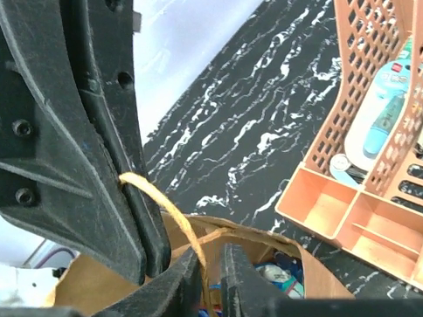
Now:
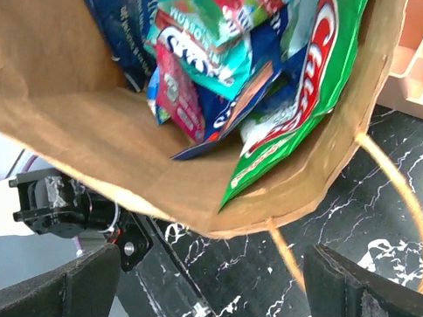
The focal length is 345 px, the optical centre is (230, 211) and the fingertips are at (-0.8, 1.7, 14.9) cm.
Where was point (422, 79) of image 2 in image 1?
[353, 237]
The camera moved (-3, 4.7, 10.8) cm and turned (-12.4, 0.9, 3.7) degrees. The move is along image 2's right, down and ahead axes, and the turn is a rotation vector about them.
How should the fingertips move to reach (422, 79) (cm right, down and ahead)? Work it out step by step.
Same point in image 1: (353, 237)
Lens distortion: small
Without the rotation = (353, 237) rotated by (12.4, -0.9, -3.7) degrees = (347, 154)
Parallax in x = 347 - 422 = -75 px
Pixels from centre = 347 - 230 = 117 px
Depth = (focal length × move right - pixels from centre × move ahead) / parallax = (345 × (-3) - 117 × 10.8) / (-75) = (-1035 - 1263.6) / (-75) = -2298.6 / (-75) = 30.6 cm
Right of the camera ≈ 17.2 cm
Down from the camera ≈ -11.8 cm
Offset = (right, down, depth) - fingertips = (17.2, -11.8, 30.6) - (-0.8, 1.7, 14.9) = (18.0, -13.5, 15.7) cm
Between the fingers? no
